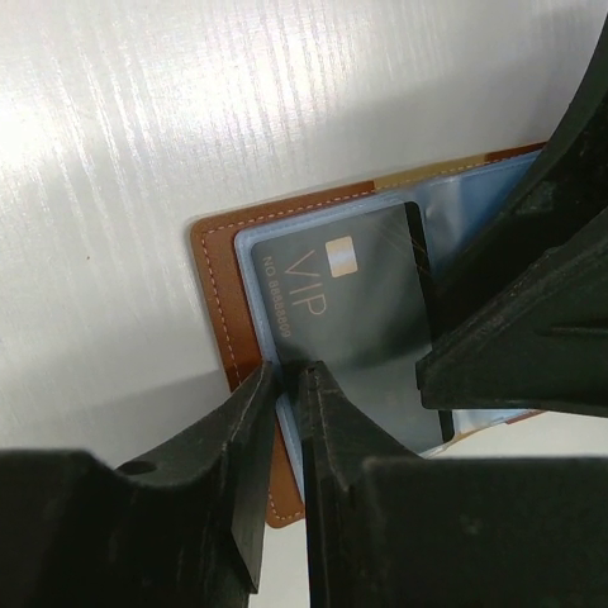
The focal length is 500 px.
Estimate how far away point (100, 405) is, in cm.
13.8
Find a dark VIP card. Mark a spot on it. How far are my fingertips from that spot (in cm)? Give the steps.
Where the fingertips would meet: at (287, 372), depth ≈ 14.9 cm
Dark VIP card: at (346, 281), depth ≈ 15.3 cm
Ahead = object depth − fingertip depth = 15.3 − 14.9 = 0.4 cm
Right of the fingertips ≈ 1.8 cm
Down from the fingertips ≈ -2.7 cm
Distance = √(ahead² + right² + down²) = √(0.4² + 1.8² + (-2.7)²) = 3.3 cm
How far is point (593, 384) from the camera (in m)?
0.126
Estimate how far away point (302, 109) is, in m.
0.144
